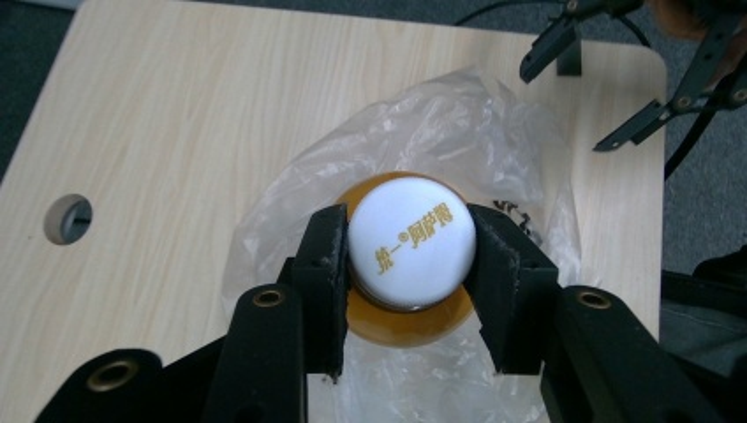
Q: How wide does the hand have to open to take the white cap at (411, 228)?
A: 3.0 centimeters.
